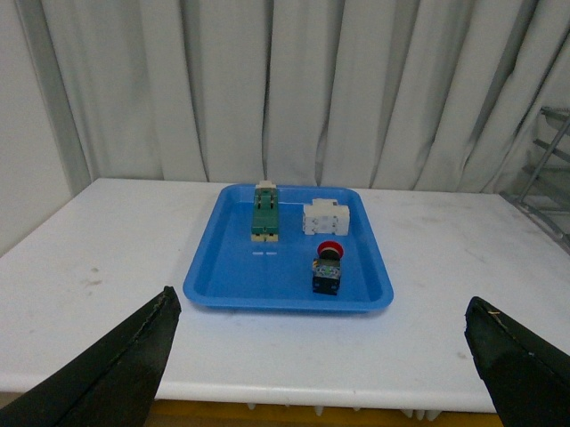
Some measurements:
1. i need the depth for the spot at pixel (x=218, y=149)
Measure in cm.
71.9
2. From where this photo was taken, how far away is the spot at pixel (x=106, y=122)? Measure in cm.
69.8
3. So how far away from us is the spot at pixel (x=386, y=151) in this picture? Measure in cm.
71.3
